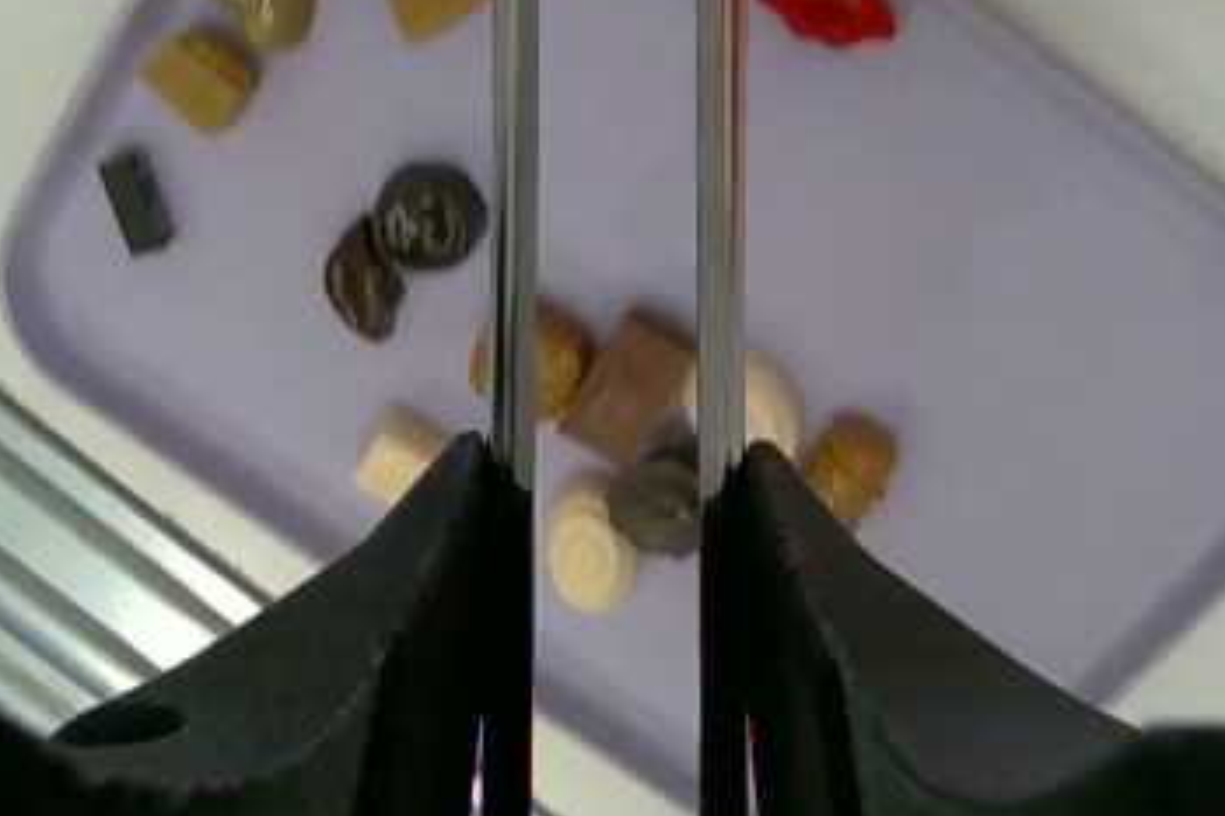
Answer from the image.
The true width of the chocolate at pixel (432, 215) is 1.1 inches.
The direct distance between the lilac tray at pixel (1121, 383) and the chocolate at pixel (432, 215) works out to 6.9 inches.
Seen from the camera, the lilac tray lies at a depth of 13.4 inches.
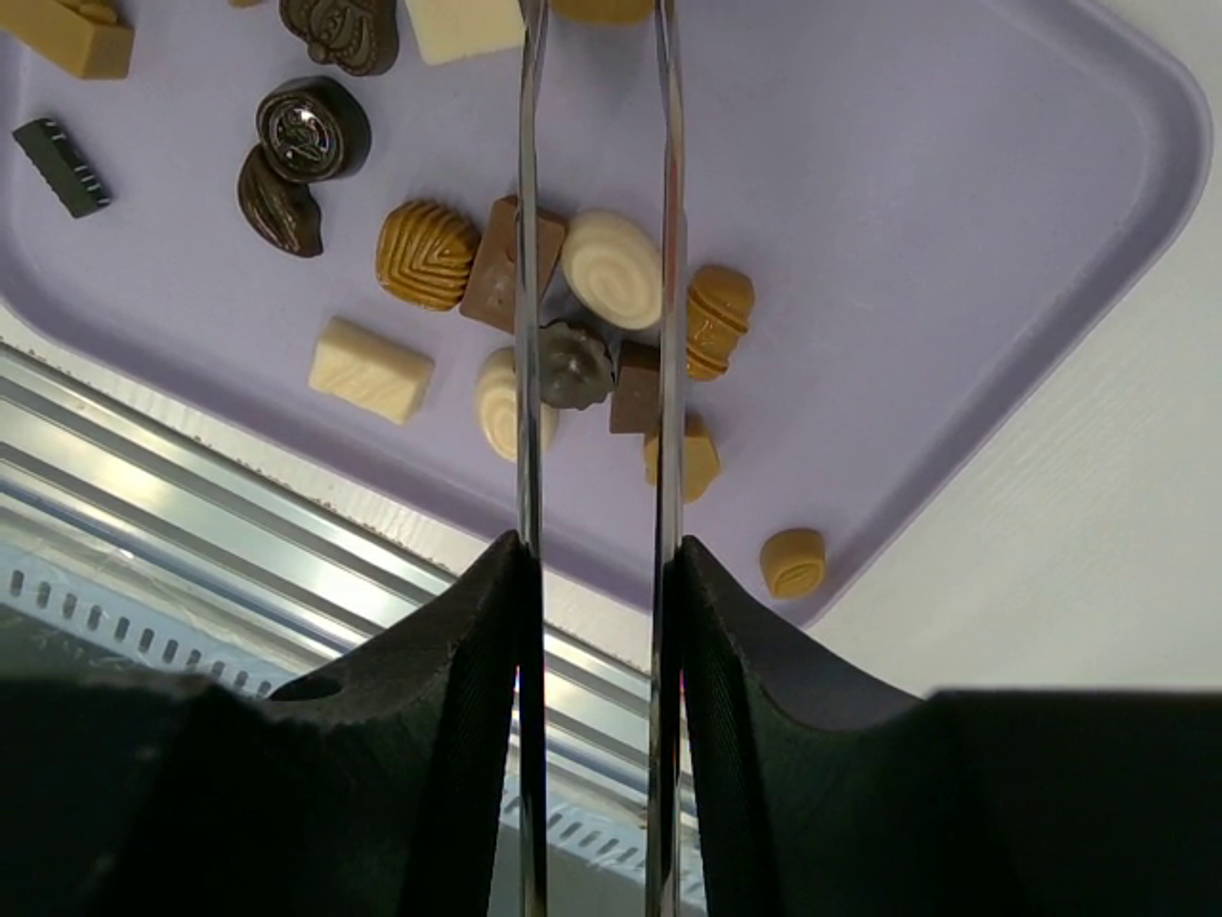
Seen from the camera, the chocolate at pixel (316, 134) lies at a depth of 7.8 inches.
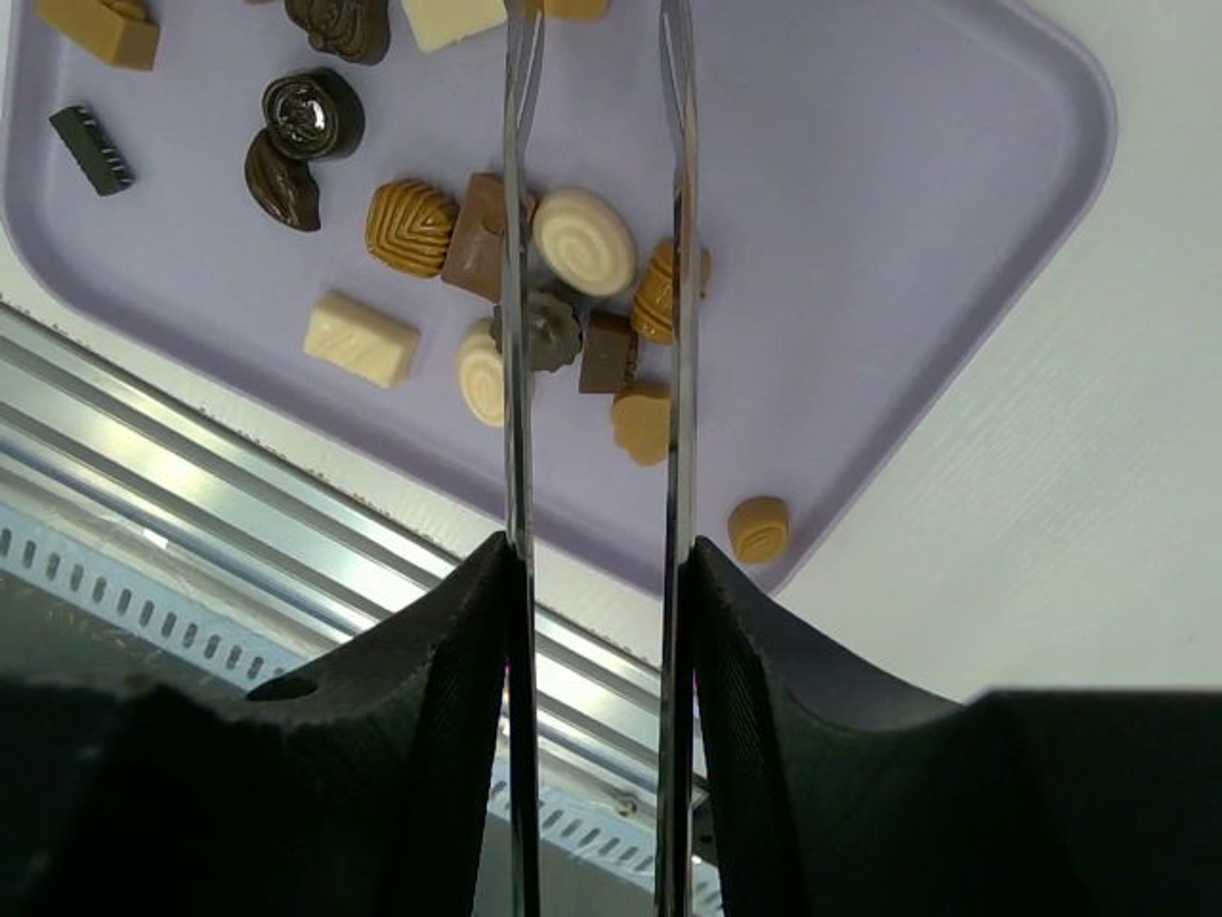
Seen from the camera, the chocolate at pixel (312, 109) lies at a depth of 8.8 inches.
